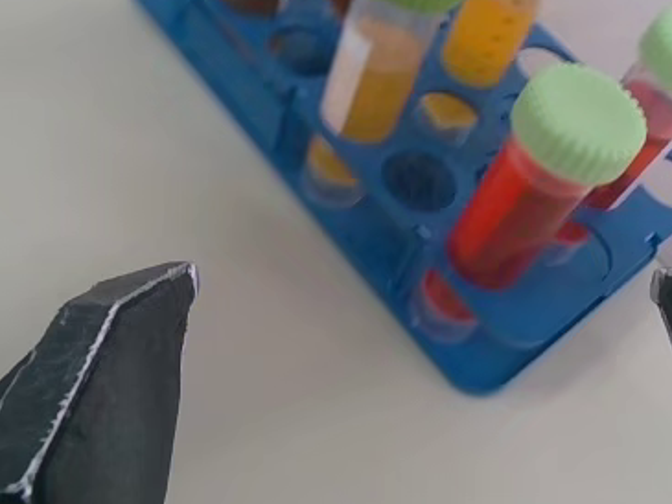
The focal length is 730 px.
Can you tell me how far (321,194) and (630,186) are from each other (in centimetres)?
11.7

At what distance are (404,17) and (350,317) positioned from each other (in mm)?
118

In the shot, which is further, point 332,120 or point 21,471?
point 332,120

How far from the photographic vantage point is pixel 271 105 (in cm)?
29.5

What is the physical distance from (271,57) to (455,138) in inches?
2.99

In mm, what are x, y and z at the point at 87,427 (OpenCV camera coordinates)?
(-22, 16, 67)

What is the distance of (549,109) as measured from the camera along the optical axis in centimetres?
18.7

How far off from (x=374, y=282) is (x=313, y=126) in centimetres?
6.4

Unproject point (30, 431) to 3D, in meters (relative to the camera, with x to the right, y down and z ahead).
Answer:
(-0.025, 0.015, 0.063)

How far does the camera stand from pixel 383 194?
0.251 m

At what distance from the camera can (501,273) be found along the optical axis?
0.234 metres

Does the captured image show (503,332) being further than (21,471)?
Yes

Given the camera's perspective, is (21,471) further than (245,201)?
No

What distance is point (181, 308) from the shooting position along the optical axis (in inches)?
3.91

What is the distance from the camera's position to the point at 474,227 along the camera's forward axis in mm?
229

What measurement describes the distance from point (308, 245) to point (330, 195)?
0.022 m

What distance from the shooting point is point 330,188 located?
0.286 meters

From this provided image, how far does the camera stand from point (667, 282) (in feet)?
0.324

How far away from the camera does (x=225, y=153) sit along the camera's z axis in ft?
1.003

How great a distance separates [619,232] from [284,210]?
5.17 inches

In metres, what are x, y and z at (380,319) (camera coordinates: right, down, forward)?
(0.017, 0.026, 0.283)
